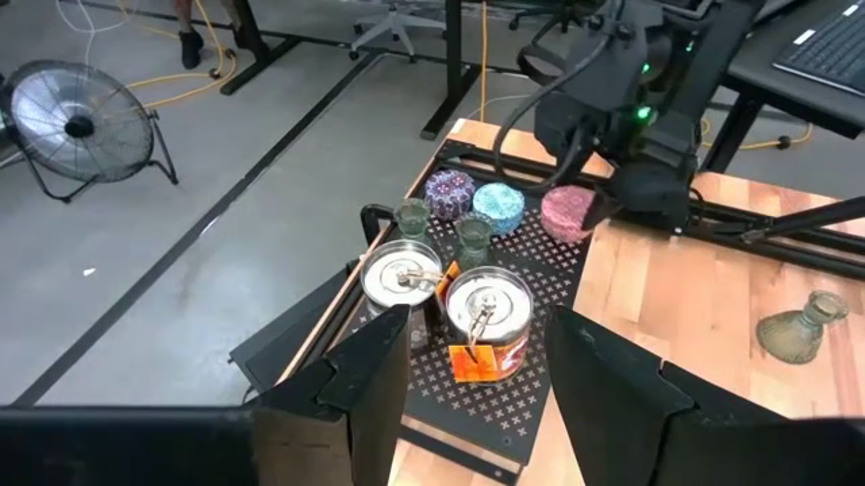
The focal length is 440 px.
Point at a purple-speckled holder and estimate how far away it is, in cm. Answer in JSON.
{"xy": [449, 186], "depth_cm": 54.6}
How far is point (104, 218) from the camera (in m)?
1.977
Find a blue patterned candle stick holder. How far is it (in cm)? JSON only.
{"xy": [500, 201], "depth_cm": 52.8}
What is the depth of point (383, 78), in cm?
269.3
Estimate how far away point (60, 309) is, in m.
1.659
